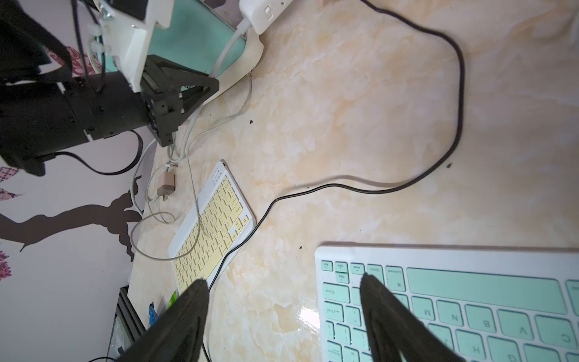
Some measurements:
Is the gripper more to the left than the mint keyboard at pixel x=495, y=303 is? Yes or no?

Yes.

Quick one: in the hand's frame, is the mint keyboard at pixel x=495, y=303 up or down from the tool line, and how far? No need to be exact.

Down 5cm.

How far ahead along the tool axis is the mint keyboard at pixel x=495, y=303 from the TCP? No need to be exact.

3cm.

